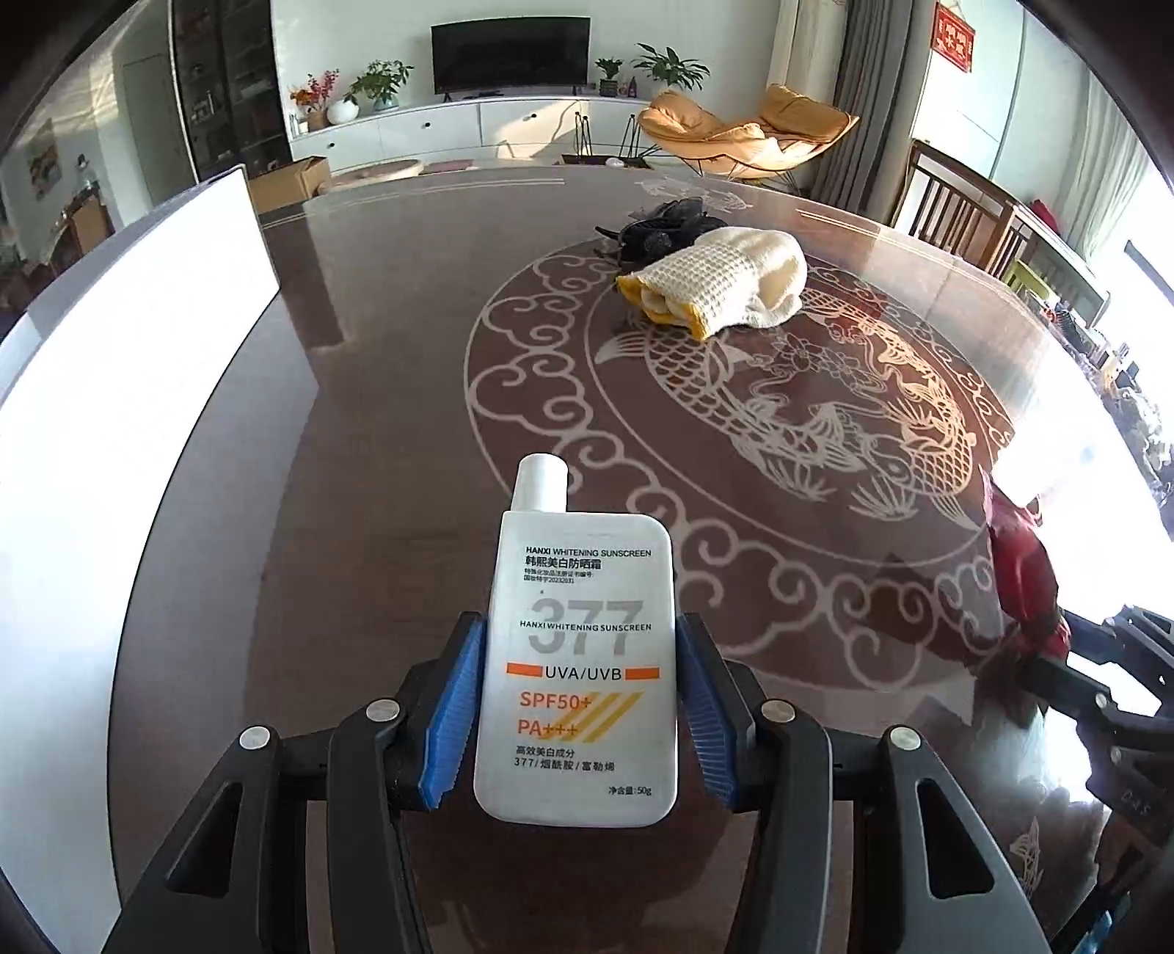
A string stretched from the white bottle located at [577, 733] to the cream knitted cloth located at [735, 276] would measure 213 millimetres.
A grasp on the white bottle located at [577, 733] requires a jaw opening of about 48 millimetres.
